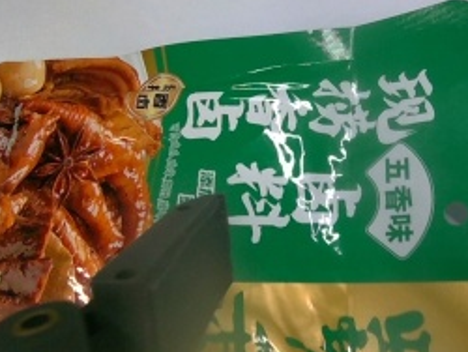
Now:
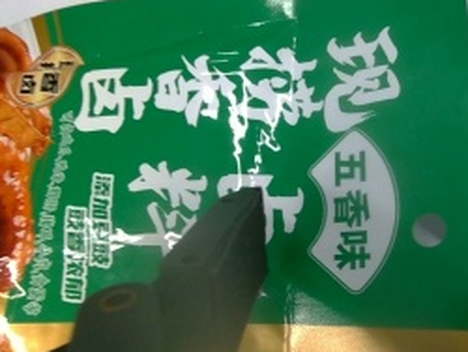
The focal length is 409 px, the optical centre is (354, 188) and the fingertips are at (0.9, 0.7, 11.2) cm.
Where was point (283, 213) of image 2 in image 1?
[346, 202]
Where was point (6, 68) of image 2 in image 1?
[119, 88]
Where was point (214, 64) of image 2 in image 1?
[292, 91]
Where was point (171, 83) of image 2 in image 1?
[259, 104]
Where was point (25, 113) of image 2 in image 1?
[140, 123]
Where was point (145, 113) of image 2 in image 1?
[238, 126]
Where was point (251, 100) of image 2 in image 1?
[321, 118]
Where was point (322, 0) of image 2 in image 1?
[374, 47]
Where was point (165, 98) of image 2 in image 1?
[254, 115]
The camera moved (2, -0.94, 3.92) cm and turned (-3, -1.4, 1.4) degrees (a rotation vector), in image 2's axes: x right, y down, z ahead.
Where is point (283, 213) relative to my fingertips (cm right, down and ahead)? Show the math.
Match in image 1: (346, 202)
Lens distortion: small
Corrected for the turn = (346, 202) rotated by (3, 1.4, -1.4) degrees = (356, 181)
Shift in x = 356 - 283 = 73 px
Pixels from centre = 356 - 354 = 2 px
Depth = (focal length * move right - pixels from centre * move ahead) / shift = (409 * 2 - 2 * 3.92) / 73 = (818 - 7.84) / 73 = 810.16 / 73 = 11.1 cm
Right of the camera = (x - centre x) * depth / focal length = (283 - 354) * 11.1 / 409 = -1.9 cm
Down from the camera = (y - centre y) * depth / focal length = (213 - 188) * 11.1 / 409 = 0.7 cm
Offset = (right, down, depth) - fingertips = (-1.9, 0.7, 11.1) - (0.9, 0.7, 11.2) = (-2.8, 0.0, -0.1) cm
Would the fingertips close on that exact spot? maybe
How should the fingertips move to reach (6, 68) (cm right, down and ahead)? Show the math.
Match in image 1: (119, 88)
Lens distortion: small
Corrected for the turn = (119, 88) rotated by (3, 1.4, -1.4) degrees = (126, 72)
Shift in x = 126 - 6 = 120 px
Pixels from centre = 126 - 354 = -228 px
Depth = (focal length * move right - pixels from centre * move ahead) / shift = (409 * 2 - (-228) * 3.92) / 120 = (818 - (-893.76)) / 120 = 1711.76 / 120 = 14.3 cm
Right of the camera = (x - centre x) * depth / focal length = (6 - 354) * 14.3 / 409 = -12.2 cm
Down from the camera = (y - centre y) * depth / focal length = (68 - 188) * 14.3 / 409 = -4.2 cm
Offset = (right, down, depth) - fingertips = (-12.2, -4.2, 14.3) - (0.9, 0.7, 11.2) = (-13.1, -4.9, 3.1) cm
Would the fingertips close on that exact spot? no
